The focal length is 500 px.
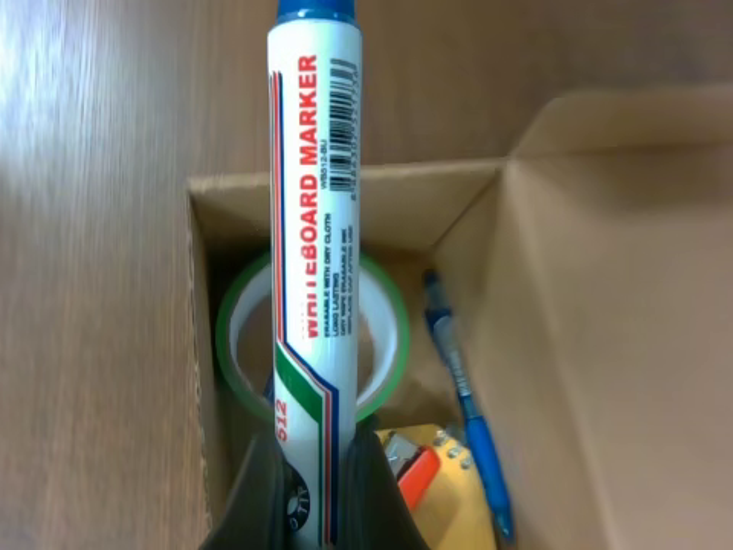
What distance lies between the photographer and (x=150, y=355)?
0.258m

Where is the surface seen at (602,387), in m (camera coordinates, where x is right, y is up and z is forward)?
(0.087, -0.042, 0.192)

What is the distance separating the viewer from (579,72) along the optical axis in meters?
0.376

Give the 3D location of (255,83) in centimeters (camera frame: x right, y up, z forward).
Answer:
(-7.4, 12.7, 32.3)

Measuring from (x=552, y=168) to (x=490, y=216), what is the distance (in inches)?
1.26

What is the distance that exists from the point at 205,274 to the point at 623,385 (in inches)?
6.82

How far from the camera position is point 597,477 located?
0.182 m

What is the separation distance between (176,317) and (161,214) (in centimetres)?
6.3

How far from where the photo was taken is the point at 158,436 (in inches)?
9.71

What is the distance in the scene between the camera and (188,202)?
0.607 feet

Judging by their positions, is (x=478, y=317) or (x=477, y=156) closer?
(x=478, y=317)

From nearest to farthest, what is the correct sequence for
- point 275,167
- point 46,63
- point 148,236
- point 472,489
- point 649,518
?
point 275,167
point 649,518
point 472,489
point 148,236
point 46,63

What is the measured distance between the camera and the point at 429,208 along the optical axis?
0.240 meters

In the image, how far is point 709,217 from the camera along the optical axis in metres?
0.225

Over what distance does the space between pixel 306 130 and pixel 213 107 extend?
26.6 cm

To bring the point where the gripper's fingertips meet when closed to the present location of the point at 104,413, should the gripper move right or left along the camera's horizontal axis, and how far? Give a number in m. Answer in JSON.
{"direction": "left", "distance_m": 0.126}

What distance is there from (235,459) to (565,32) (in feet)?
1.238

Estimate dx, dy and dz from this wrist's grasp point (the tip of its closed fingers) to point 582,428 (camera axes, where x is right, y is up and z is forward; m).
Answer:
(0.087, -0.021, 0.092)

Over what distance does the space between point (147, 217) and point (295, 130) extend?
0.237m

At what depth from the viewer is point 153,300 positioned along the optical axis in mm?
267

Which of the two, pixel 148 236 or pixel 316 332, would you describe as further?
pixel 148 236

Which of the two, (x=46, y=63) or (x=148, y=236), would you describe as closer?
(x=148, y=236)

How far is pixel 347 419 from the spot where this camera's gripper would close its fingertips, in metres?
0.016

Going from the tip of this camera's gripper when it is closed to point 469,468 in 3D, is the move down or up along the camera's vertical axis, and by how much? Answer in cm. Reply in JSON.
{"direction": "down", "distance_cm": 6.2}

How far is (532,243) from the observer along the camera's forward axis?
0.207 metres

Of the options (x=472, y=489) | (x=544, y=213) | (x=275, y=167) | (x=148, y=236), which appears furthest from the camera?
(x=148, y=236)

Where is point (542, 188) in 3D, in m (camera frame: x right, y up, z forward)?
(0.073, 0.036, 0.214)
